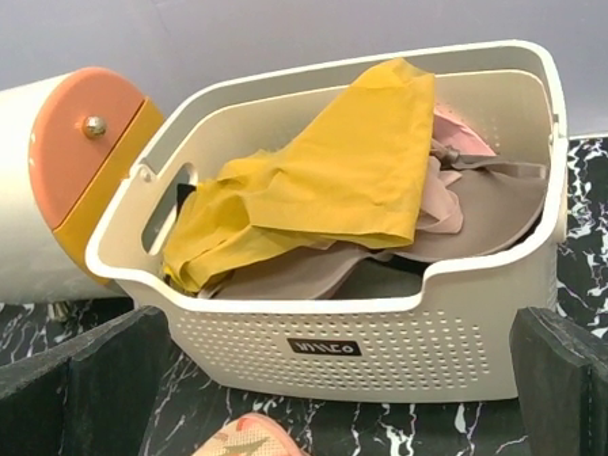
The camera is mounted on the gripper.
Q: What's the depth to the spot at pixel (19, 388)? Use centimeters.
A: 9.2
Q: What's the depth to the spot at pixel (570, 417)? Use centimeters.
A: 10.4
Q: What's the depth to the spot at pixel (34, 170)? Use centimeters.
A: 55.4
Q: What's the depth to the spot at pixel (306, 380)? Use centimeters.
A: 50.3
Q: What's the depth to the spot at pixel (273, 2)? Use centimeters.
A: 69.2
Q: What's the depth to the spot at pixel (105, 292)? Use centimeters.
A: 63.6
